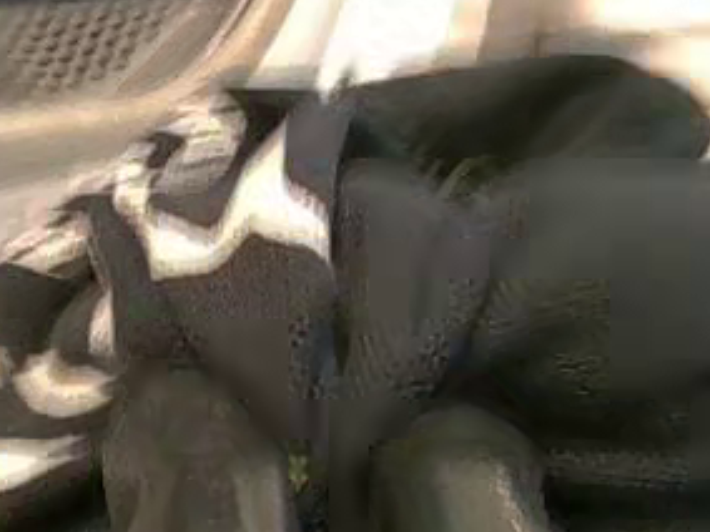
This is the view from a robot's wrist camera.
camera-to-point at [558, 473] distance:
10 cm.
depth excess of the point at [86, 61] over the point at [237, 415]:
20 cm.
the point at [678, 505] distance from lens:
10 cm.
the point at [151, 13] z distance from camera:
32 cm.
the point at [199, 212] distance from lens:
10 cm.
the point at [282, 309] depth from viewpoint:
9 cm.
